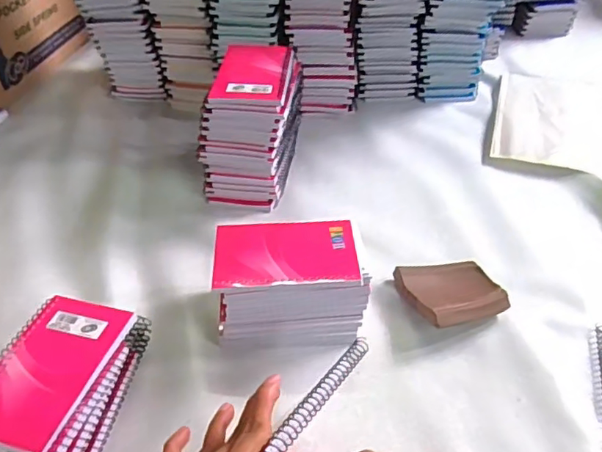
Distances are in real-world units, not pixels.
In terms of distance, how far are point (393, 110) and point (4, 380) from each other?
654mm

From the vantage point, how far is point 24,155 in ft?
2.43

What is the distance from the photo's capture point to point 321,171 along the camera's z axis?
2.368 feet

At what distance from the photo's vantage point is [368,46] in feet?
2.63

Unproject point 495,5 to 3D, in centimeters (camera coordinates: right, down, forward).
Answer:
(26.9, -30.5, 73.0)

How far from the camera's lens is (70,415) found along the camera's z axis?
1.284 feet

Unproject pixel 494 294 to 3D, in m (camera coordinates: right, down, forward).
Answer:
(0.190, 0.067, 0.519)

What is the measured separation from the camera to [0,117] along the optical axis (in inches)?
31.77

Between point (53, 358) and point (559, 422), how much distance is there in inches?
16.64

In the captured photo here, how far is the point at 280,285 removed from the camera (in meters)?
0.47

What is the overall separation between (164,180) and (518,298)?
456mm

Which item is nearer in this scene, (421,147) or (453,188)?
(453,188)

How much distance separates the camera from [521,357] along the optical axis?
49.0 centimetres

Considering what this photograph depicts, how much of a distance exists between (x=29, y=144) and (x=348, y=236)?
522 millimetres

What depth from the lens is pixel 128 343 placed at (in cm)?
44.5

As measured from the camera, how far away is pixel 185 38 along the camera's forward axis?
785 millimetres

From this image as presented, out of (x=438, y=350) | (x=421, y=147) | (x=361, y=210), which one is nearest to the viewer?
(x=438, y=350)

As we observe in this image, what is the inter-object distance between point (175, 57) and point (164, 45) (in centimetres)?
2.3

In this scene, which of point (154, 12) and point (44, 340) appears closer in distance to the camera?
point (44, 340)

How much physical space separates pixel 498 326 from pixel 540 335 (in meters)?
0.04

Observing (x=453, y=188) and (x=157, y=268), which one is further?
(x=453, y=188)

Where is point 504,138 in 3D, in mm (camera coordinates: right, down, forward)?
(288, -124, 747)

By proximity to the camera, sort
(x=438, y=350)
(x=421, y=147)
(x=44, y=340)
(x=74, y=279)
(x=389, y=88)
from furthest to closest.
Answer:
(x=389, y=88)
(x=421, y=147)
(x=74, y=279)
(x=438, y=350)
(x=44, y=340)
